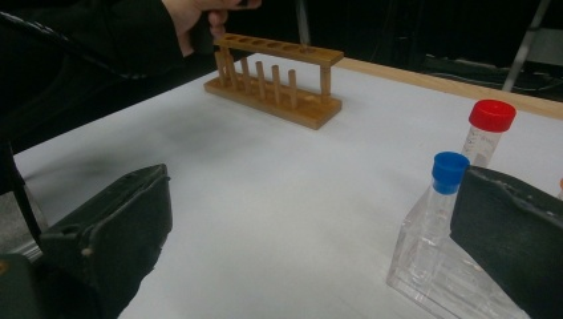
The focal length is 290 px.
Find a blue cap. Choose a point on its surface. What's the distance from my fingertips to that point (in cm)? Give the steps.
Where the fingertips would meet: pixel (303, 181), depth ≈ 11.2 cm
Blue cap: pixel (450, 162), depth ≈ 14.8 cm
Forward = object depth - fingertip depth = 14.8 - 11.2 = 3.6 cm
Right of the fingertips ≈ 7.9 cm
Down from the fingertips ≈ -0.7 cm
Distance = sqrt(forward^2 + right^2 + down^2) = sqrt(3.6^2 + 7.9^2 + (-0.7)^2) = 8.7 cm
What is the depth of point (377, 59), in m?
1.558
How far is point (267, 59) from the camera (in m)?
0.617
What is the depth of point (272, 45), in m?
0.426
